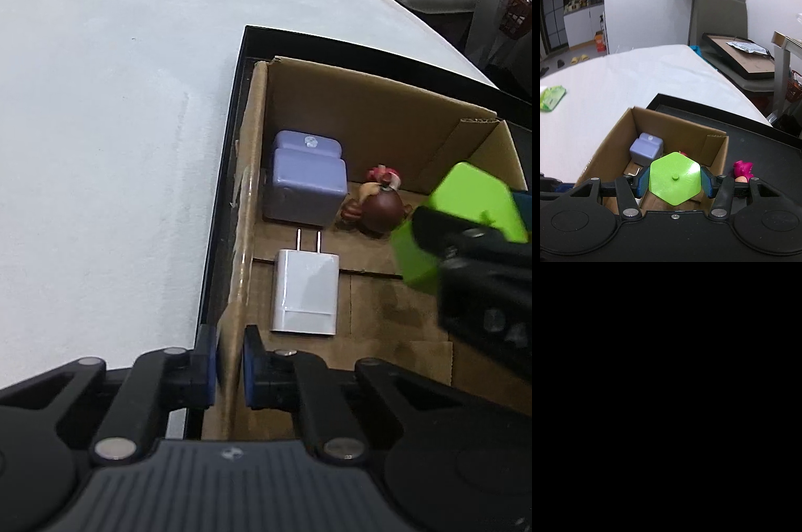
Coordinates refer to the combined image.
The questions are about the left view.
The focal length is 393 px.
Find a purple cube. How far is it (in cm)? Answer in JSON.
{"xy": [306, 184], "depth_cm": 20.2}
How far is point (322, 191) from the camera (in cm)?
20.3
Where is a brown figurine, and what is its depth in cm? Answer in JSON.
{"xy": [379, 207], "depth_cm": 21.7}
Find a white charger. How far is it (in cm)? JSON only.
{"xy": [306, 292], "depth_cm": 20.1}
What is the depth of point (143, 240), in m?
0.230
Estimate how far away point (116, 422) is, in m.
0.067
